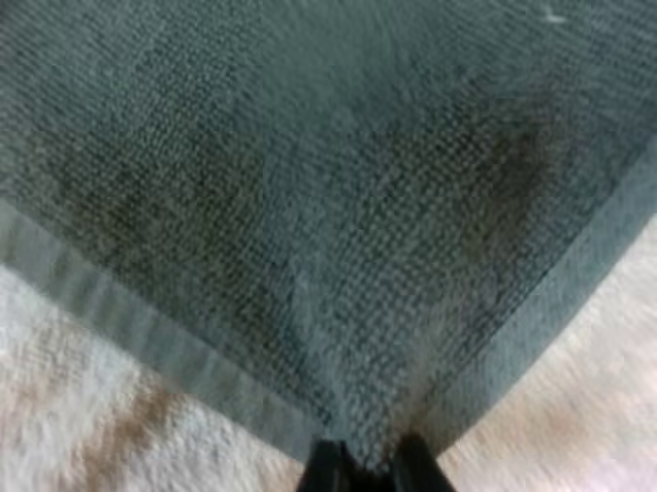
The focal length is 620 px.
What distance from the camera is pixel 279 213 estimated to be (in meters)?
0.125

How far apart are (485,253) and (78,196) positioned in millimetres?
81

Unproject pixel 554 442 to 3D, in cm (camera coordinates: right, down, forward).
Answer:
(5.6, 4.9, 16.5)

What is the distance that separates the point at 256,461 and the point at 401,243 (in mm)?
74

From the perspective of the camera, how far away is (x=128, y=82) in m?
0.130

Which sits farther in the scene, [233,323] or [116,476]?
[116,476]

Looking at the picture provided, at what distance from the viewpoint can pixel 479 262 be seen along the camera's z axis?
123mm

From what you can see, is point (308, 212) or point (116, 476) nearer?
point (308, 212)

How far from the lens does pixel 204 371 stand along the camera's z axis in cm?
12.0

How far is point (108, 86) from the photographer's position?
0.129m

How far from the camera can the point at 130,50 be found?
13.0cm

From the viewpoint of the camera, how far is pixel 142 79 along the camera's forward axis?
13.0 centimetres

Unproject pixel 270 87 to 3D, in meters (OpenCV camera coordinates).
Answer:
(-0.015, -0.035, 0.130)

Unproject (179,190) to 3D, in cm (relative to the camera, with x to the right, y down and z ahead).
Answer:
(-3.3, -1.3, 12.7)

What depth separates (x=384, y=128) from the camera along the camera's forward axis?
12.9 cm

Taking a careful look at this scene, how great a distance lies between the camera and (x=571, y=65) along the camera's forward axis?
13.3 cm

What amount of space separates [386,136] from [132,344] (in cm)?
6.5

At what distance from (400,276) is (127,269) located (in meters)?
0.054

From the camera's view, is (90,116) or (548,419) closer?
(90,116)

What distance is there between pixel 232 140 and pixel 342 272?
36 millimetres
